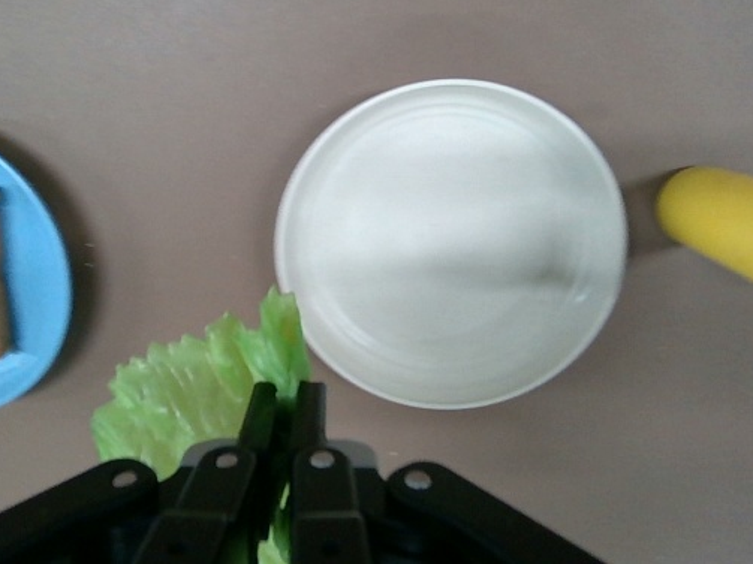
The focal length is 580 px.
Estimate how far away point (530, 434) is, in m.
0.385
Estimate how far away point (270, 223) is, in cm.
36.4
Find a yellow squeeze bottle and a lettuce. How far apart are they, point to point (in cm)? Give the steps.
Yellow squeeze bottle: pixel (737, 219), depth ≈ 26.4 cm
Lettuce: pixel (181, 395), depth ≈ 16.6 cm
Offset in the image plane ≈ 23.5 cm
Depth offset = 26.4 - 16.6 = 9.8 cm
Straight-line distance = √(offset in the image plane² + depth offset²) = √(23.5² + 9.8²) = 25.5 cm
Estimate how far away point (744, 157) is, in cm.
33.5
